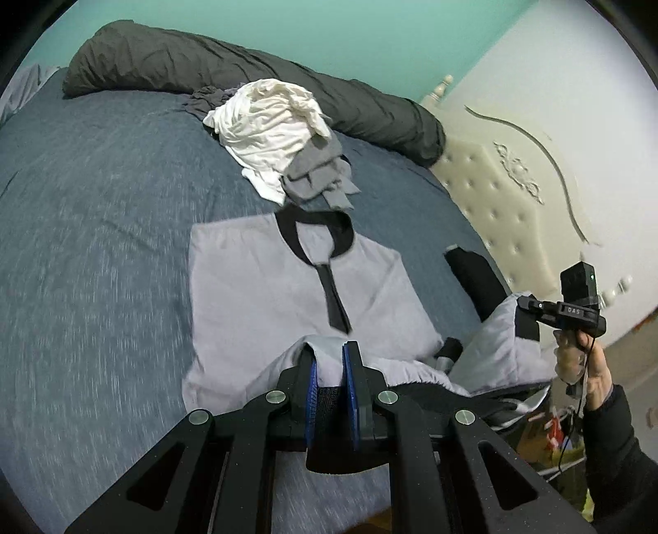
### Find the distance between the point at 214,250 and the camera.
A: 24.4 cm
B: 36.5 cm
B

### Quick sanity check: the point at 234,71 more than 30 cm out from the camera?
A: No
B: Yes
B

### How far is the point at 214,250 from the point at 321,226?
A: 24.4 cm
B: 156.8 cm
C: 45.4 cm
D: 84.3 cm
A

### Find the distance between the point at 234,71 and the point at 278,222.
A: 44.6 cm
B: 19.9 cm
C: 66.6 cm
D: 29.8 cm
C

### Need the closer of the point at 321,226 and the point at 458,258 to the camera.
A: the point at 321,226
B: the point at 458,258
A

### Find the depth of the point at 309,119.
A: 175.8 cm
B: 51.5 cm
C: 27.9 cm
D: 95.2 cm
B

### I'm checking: the point at 278,222 further than 21 cm from the camera?
A: No
B: Yes
B

### Can you tell if the point at 317,262 is more than 110 cm away from the camera?
A: No
B: Yes
A

